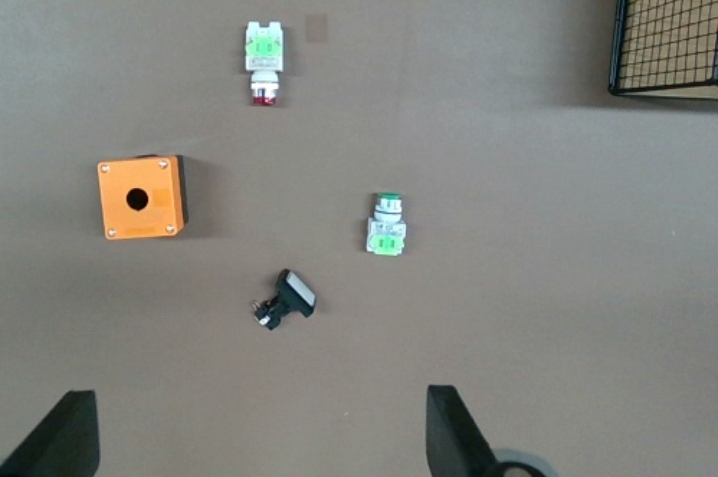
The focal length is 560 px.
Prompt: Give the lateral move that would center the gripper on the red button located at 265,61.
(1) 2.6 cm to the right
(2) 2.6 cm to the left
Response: 2

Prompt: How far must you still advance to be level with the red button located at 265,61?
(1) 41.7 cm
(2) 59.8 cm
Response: 1

